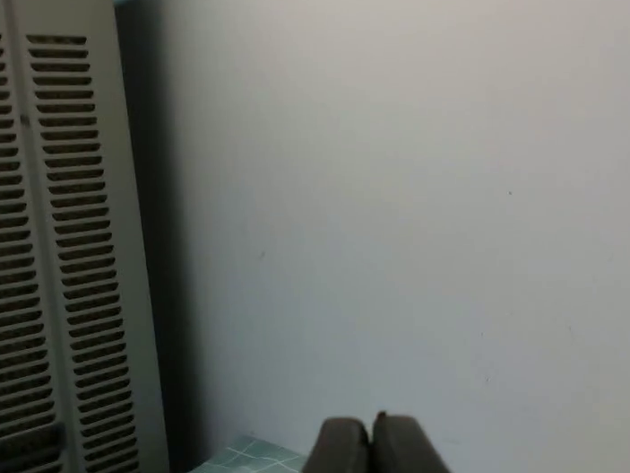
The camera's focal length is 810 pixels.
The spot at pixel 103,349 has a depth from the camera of 974 millimetres.
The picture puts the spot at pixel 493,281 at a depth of 752 millimetres.
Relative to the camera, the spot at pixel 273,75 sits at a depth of 931 millimetres.
